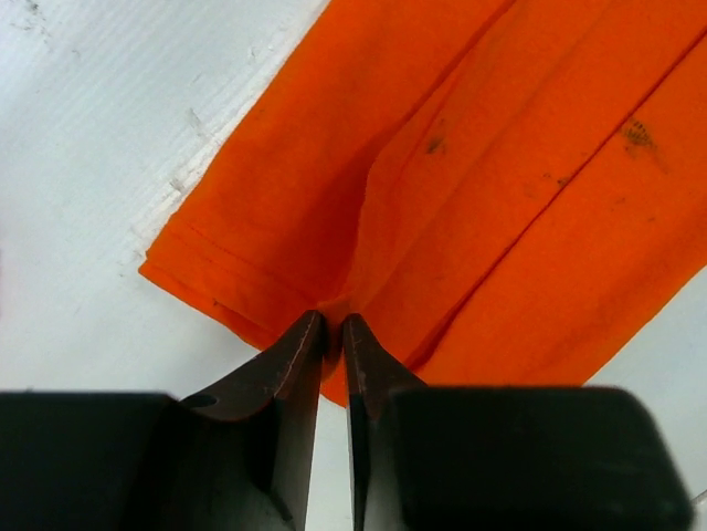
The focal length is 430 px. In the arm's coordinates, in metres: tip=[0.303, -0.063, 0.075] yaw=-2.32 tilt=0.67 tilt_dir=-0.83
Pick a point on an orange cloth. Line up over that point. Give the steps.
Orange cloth: pixel (467, 174)
Going straight down, the gripper lands at: (332, 317)
Gap right in the image: about 0.061 m
Gap up in the image: about 0.050 m
Image right, in the arm's axes = (cos(yaw), sin(yaw)) = (cos(-2.32), sin(-2.32)) = (-0.681, -0.732)
Image up, in the arm's axes = (-sin(yaw), cos(yaw)) = (0.732, -0.681)
Move = gap right * image right + gap up * image up = 0.061 * (-0.681, -0.732) + 0.050 * (0.732, -0.681) = (-0.005, -0.079) m
Goal = tip + move = (0.303, -0.063) + (-0.005, -0.079) = (0.298, -0.142) m
Length of the move = sqrt((-0.005)^2 + (-0.079)^2) = 0.079 m
Lined up before moving (within 0.02 m)? 0.079 >= 0.02, so no
